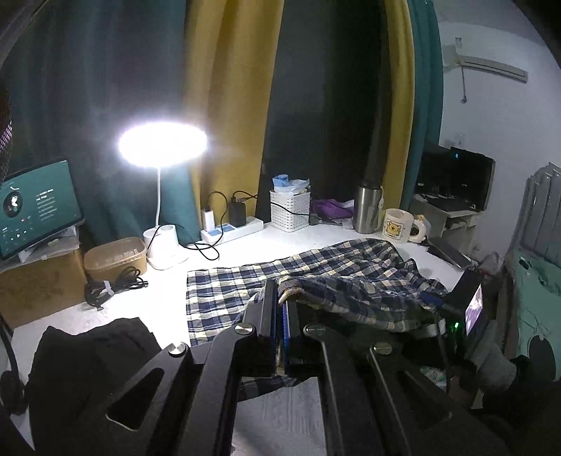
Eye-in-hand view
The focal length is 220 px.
What's farther from the viewpoint: the spot at pixel 170,94 or the spot at pixel 272,299? -> spot at pixel 170,94
In this picture, how far from the camera is the spot at pixel 193,89? (in m) -> 0.352
If I'm looking through this camera, how far away is the spot at pixel 365,131? (in m) -> 0.868
the depth at the spot at pixel 436,221? (in m) -> 1.058
Which is the closer of the two, the spot at pixel 356,225 or the spot at pixel 439,225? -> spot at pixel 356,225
